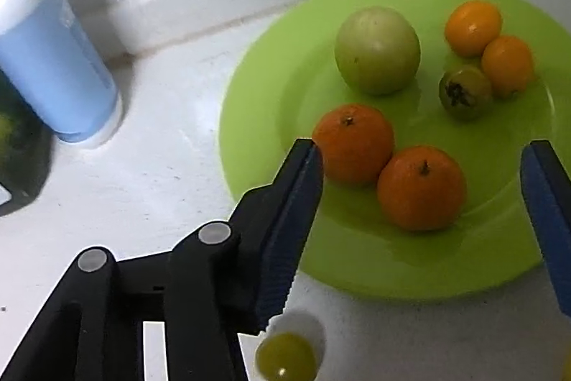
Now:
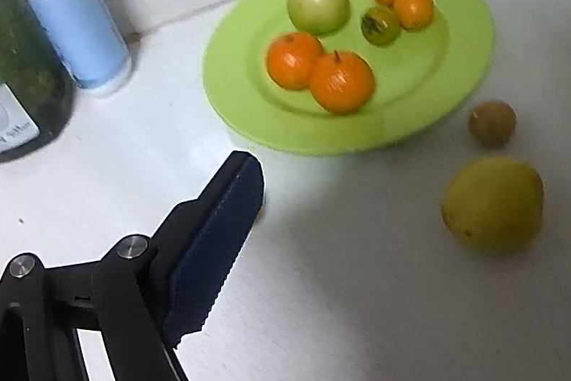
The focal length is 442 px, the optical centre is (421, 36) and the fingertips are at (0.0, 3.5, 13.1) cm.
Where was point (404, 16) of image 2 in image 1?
[497, 79]
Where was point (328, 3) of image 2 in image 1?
[394, 54]
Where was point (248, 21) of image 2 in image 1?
[280, 56]
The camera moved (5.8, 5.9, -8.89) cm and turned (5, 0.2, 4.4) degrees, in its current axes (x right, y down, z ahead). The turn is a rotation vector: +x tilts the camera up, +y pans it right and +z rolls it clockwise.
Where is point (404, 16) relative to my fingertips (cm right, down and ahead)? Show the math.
Same point in image 1: (497, 79)
Lens distortion: small
Without the rotation = (497, 79) rotated by (-5, -0.2, -4.4) degrees = (501, 112)
Disparity in x = 501 - 404 = 97 px
Pixels from centre = 501 - 421 = 80 px
Depth = (focal length * move right - pixels from centre * move ahead) / disparity = (442 * 5.8 - 80 * (-8.89)) / 97 = (2563.6 - (-711.2)) / 97 = 3274.8 / 97 = 33.8 cm
Right of the camera = (x - centre x) * depth / focal length = (404 - 421) * 33.8 / 442 = -1.3 cm
Down from the camera = (y - centre y) * depth / focal length = (16 - 36) * 33.8 / 442 = -1.5 cm
From the fingertips = (right, down, depth) - fingertips = (-1.3, -1.5, 33.8) - (0.0, 3.5, 13.1) = (-1.3, -5.0, 20.7) cm
If I closed now, would that point be between the fingertips? no
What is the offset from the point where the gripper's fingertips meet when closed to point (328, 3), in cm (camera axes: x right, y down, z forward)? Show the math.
Same point in image 1: (394, 54)
Lens distortion: small
Without the rotation = (394, 54) rotated by (-5, -0.2, -4.4) degrees = (395, 95)
Disparity in y = 95 - 3 = 92 px
Pixels from centre = 95 - 36 = 59 px
Depth = (focal length * move down - pixels from centre * move ahead) / disparity = (442 * 5.9 - 59 * (-8.89)) / 92 = (2607.8 - (-524.51)) / 92 = 3132.31 / 92 = 34.0 cm
Right of the camera = (x - centre x) * depth / focal length = (328 - 421) * 34.0 / 442 = -7.2 cm
Down from the camera = (y - centre y) * depth / focal length = (3 - 36) * 34.0 / 442 = -2.5 cm
From the fingertips = (right, down, depth) - fingertips = (-7.2, -2.5, 34.0) - (0.0, 3.5, 13.1) = (-7.2, -6.0, 20.9) cm
If I closed now, would that point be between the fingertips? no
